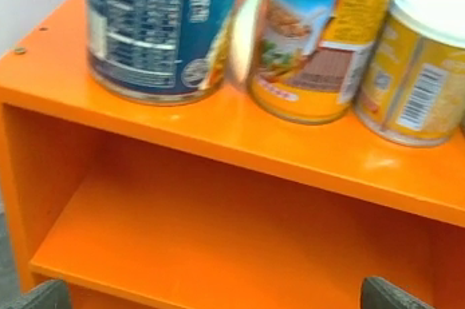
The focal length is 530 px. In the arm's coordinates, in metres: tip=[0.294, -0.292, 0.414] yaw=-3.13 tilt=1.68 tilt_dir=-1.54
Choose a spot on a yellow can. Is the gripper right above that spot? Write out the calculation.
Yellow can: at (446, 32)
Spot straight below the gripper: below the picture
Offset right in the picture ~ 0.113 m
Offset up in the picture ~ 0.157 m
Picture right, in the arm's axes = (cos(yaw), sin(yaw)) = (cos(-3.13), sin(-3.13)) = (-1.000, -0.012)
Picture up, in the arm's axes = (-sin(yaw), cos(yaw)) = (0.012, -1.000)
Move = offset right * picture right + offset up * picture up = 0.113 * (-1.000, -0.012) + 0.157 * (0.012, -1.000) = (-0.111, -0.158) m
Goal = tip + move = (0.294, -0.292) + (-0.111, -0.158) = (0.183, -0.450) m
Length of the move = sqrt((-0.111)**2 + (-0.158)**2) = 0.193 m
Lined up (within 0.02 m)? 0.193 >= 0.02, so no
